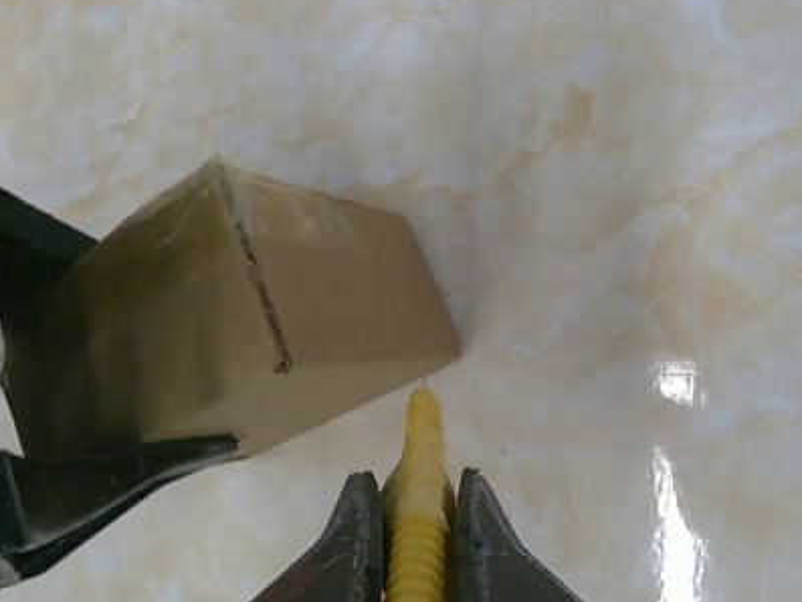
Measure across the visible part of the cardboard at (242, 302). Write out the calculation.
Real size ≈ 14.8 cm
Edges: (12, 408), (409, 227)
Apparent size = sqrt((409 - 12)^2 + (408 - 227)^2) = 436 px
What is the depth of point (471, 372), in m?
0.298
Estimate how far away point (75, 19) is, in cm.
38.7
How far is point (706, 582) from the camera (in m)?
0.263
